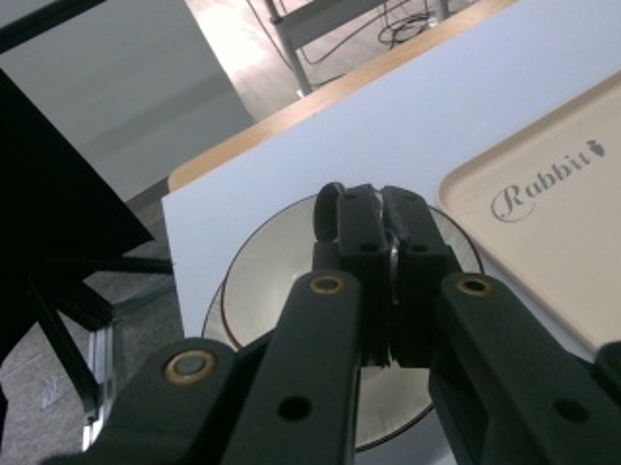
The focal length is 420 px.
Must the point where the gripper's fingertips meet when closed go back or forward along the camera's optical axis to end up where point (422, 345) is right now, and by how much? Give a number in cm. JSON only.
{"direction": "back", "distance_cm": 2.0}

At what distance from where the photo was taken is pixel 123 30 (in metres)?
1.523

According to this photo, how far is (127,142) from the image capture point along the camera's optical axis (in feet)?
5.671

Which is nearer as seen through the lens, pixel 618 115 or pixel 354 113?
pixel 618 115

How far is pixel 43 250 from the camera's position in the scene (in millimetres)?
1274

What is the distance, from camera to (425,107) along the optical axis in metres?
0.417

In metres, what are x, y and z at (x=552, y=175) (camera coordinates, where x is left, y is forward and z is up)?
(-0.177, 0.292, 0.042)

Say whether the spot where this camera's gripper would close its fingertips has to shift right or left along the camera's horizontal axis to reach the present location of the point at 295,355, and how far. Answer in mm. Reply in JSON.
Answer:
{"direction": "left", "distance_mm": 17}

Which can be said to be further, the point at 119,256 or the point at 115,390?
the point at 119,256

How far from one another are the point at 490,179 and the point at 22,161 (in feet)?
3.932

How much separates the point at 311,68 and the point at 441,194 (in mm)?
2177

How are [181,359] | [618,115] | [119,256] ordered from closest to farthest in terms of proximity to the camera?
1. [181,359]
2. [618,115]
3. [119,256]

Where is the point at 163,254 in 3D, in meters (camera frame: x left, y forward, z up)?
(0.528, 1.586, -0.081)

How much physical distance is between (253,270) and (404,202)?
0.155 metres

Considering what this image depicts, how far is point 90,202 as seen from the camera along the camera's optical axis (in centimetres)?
125.0

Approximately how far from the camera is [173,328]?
1392 mm

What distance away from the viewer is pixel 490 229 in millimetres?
282

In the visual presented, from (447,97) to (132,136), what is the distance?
1571 mm

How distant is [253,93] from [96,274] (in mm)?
1207

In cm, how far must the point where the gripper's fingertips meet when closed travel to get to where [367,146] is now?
31.6

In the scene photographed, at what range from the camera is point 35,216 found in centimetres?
121.3

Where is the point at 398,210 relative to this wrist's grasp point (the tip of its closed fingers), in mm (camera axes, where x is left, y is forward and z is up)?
(-8, 2, 1)

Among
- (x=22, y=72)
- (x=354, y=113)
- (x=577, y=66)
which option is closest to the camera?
(x=577, y=66)

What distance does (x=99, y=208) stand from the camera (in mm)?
1269

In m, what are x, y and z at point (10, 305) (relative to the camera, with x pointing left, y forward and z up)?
(0.802, 1.205, -0.196)

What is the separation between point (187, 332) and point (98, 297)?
1.282 m

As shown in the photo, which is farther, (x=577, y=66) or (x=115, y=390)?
(x=115, y=390)
